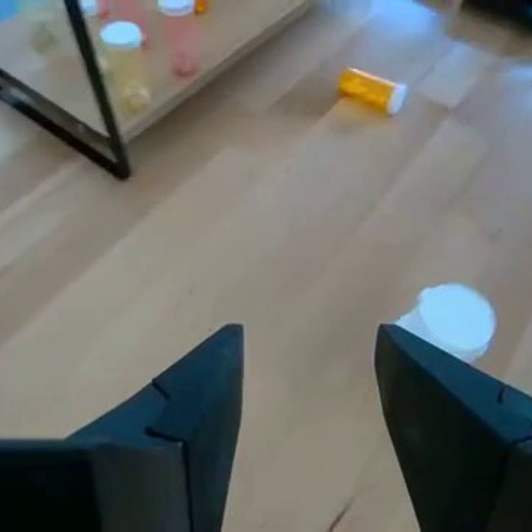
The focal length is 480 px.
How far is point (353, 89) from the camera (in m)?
0.465
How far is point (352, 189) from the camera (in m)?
0.407
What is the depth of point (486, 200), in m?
0.407
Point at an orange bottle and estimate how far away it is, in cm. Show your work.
Pixel: (371, 90)
Opposite edges: (338, 80), (403, 103)
Size in the image = sqrt((403 - 338)^2 + (103 - 80)^2) = 69 px
True size ≈ 6.6 cm
Distance = focal length * true size / size in the image = 480 * 6.6 / 69 = 45.9 cm
